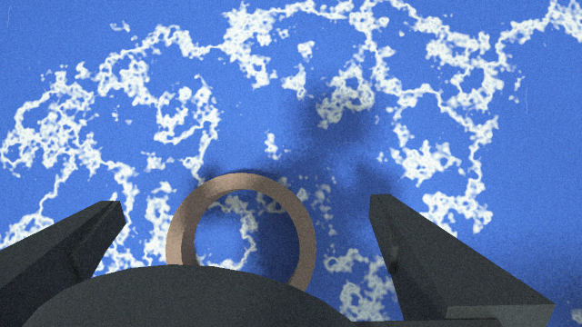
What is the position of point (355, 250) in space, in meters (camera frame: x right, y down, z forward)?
(0.044, 0.060, 0.232)

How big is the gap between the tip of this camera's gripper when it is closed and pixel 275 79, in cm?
14.5

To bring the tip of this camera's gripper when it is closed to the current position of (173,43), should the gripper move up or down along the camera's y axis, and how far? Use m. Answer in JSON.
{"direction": "up", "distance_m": 0.108}

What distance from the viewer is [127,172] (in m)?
0.249

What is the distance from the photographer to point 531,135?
0.760 ft

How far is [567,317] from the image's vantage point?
0.719ft

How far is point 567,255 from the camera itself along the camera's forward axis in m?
0.223

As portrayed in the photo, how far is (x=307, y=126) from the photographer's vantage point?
24.3 cm

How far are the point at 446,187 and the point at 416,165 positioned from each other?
2.4cm

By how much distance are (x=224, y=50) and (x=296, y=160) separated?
0.099 meters

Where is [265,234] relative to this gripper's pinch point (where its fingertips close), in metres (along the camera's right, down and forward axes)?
(-0.001, 0.033, 0.112)

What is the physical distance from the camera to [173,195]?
245 mm

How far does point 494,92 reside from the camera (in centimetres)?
23.6

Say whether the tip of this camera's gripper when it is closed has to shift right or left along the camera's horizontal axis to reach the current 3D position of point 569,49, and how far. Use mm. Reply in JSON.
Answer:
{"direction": "right", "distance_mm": 210}

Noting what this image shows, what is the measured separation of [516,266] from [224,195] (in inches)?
8.00

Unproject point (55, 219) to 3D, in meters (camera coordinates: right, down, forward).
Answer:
(-0.173, 0.041, 0.249)

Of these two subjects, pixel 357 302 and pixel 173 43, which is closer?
pixel 357 302

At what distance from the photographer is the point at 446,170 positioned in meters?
0.233

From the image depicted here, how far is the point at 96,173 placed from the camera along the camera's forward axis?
0.250 m

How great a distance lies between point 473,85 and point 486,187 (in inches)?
2.81

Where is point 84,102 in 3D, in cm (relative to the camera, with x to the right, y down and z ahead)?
(-15.6, -4.6, 25.6)

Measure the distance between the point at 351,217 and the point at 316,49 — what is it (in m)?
0.124

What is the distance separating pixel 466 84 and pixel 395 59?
0.171ft
